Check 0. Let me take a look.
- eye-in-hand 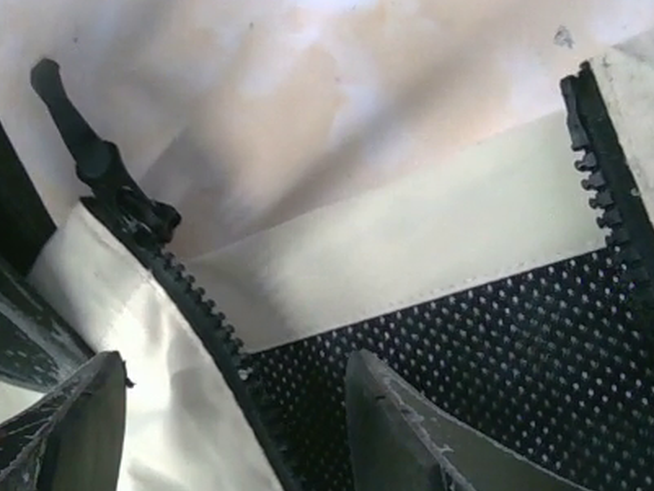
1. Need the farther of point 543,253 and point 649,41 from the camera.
It would be point 543,253.
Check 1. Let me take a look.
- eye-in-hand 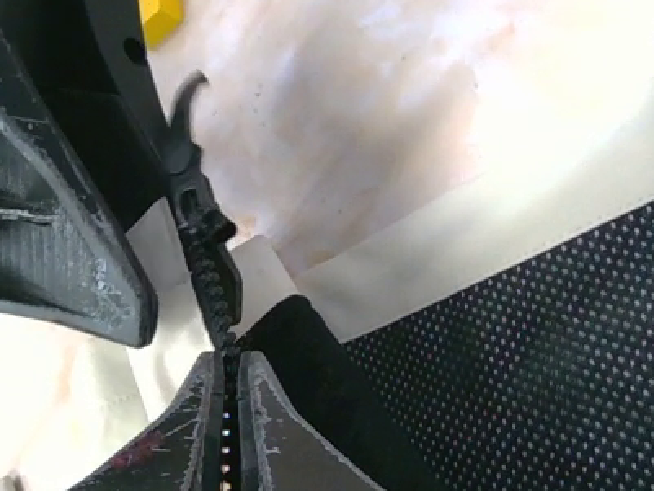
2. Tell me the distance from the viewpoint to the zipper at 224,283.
0.162 metres.
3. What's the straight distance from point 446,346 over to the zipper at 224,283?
0.065 metres
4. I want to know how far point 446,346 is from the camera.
Roughly 0.191 metres from the viewpoint.
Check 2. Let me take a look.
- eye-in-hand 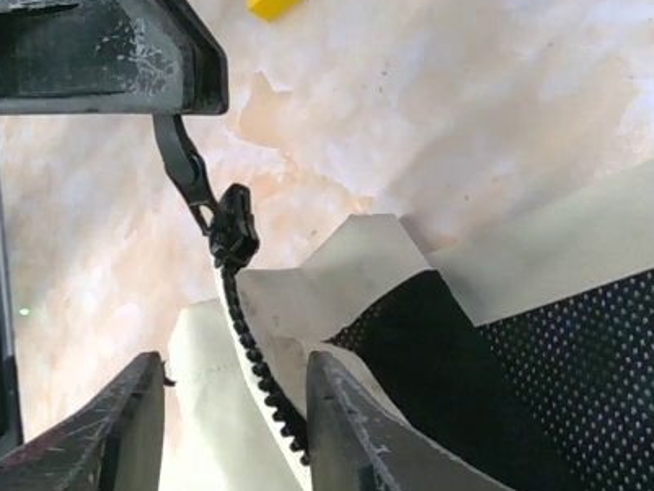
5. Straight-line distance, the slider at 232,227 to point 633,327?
0.102 metres
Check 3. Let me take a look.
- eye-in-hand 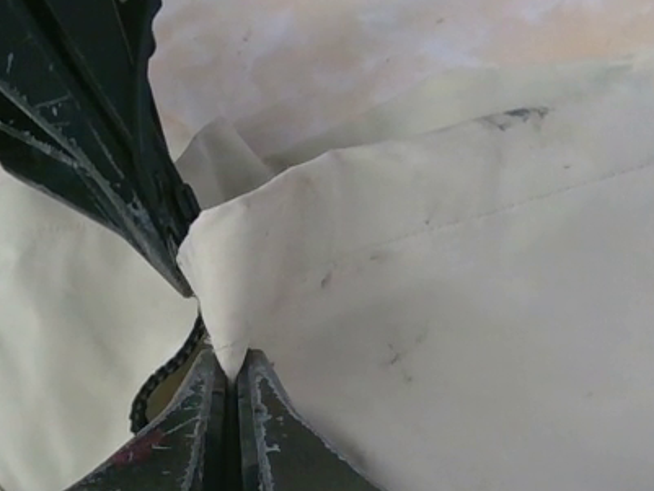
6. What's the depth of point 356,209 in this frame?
Estimated at 0.224 metres.
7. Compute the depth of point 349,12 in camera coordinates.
Around 0.277 metres.
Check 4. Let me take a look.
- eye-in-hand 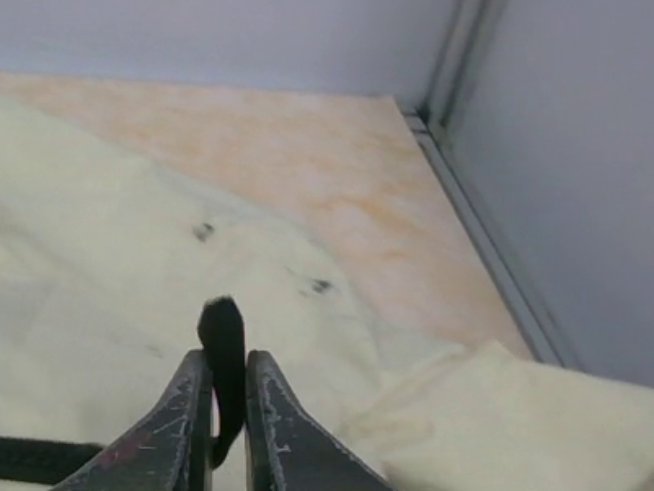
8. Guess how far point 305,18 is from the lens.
That's 0.575 metres.
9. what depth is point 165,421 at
The camera is 0.100 metres from point 165,421.
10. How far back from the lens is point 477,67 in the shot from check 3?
Roughly 0.250 metres from the viewpoint.
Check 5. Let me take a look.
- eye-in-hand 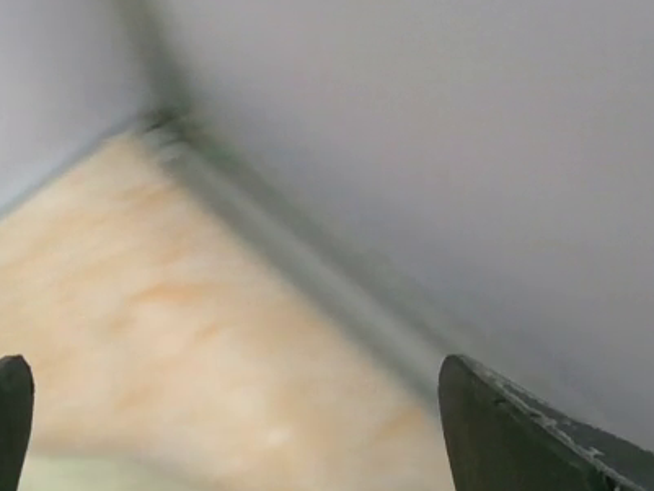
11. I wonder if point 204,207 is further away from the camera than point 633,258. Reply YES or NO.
YES
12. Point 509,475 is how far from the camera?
Point 509,475 sits about 0.111 metres away.
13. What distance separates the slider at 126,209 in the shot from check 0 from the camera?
I'd estimate 0.161 metres.
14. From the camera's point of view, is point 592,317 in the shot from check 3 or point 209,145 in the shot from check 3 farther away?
Probably point 209,145 in the shot from check 3.
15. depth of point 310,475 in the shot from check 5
About 0.354 metres.
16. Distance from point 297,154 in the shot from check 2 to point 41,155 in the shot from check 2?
About 0.268 metres.
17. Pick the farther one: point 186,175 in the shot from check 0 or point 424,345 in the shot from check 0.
Probably point 186,175 in the shot from check 0.
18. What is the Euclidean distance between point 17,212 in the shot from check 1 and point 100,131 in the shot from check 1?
0.033 metres
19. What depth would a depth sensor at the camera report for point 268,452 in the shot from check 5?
Its depth is about 0.366 metres.
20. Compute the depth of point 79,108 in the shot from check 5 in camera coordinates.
About 0.548 metres.
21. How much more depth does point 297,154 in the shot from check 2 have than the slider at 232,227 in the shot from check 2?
by 0.119 metres
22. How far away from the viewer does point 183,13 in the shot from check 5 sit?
It's 0.440 metres away.
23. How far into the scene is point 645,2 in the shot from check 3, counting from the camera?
It's roughly 0.240 metres from the lens.
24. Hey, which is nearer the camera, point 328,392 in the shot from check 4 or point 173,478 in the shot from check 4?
Point 173,478 in the shot from check 4 is closer to the camera.
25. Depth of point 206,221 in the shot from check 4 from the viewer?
Approximately 0.387 metres.
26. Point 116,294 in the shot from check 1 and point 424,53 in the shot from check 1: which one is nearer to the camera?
I'd say point 116,294 in the shot from check 1.
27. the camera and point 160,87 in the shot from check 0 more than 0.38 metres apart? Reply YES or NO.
NO
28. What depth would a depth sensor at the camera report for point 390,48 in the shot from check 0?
0.155 metres, roughly.
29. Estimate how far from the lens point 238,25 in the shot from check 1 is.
It's roughly 0.276 metres from the lens.
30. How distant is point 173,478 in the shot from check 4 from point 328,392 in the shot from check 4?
I get 0.237 metres.
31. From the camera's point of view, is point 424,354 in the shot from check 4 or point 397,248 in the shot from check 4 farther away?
point 397,248 in the shot from check 4
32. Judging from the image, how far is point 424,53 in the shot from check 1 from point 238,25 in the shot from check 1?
Just about 0.092 metres.
